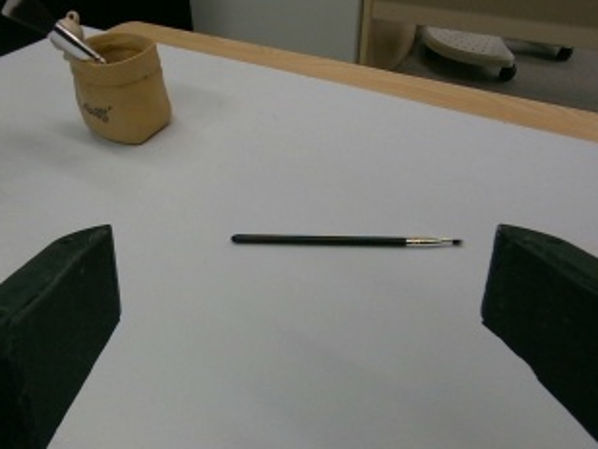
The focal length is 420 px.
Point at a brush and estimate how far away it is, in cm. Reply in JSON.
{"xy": [26, 10], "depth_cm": 30.2}
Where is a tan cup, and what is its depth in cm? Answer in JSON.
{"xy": [122, 97], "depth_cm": 35.2}
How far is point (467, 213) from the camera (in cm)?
29.3
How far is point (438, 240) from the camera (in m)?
0.274
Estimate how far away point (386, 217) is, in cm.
29.6
